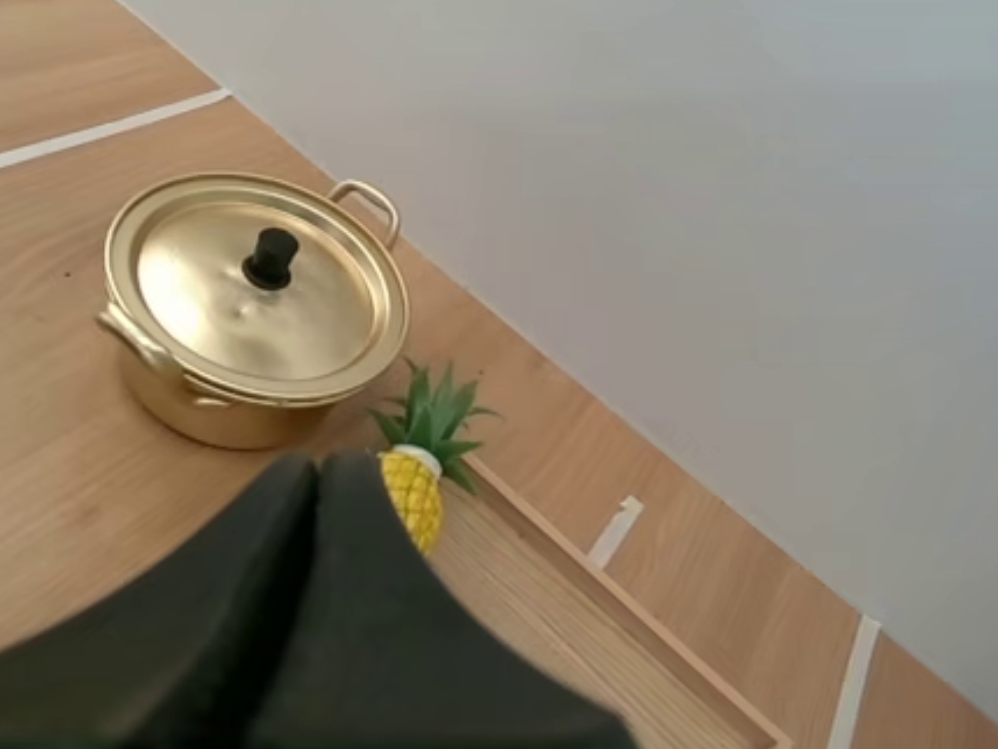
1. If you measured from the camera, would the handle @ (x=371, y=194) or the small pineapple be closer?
small pineapple
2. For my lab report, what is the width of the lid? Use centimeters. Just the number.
17
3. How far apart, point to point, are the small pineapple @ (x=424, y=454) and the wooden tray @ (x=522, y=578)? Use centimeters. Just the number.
10
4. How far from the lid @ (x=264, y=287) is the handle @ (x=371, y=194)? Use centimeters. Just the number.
11
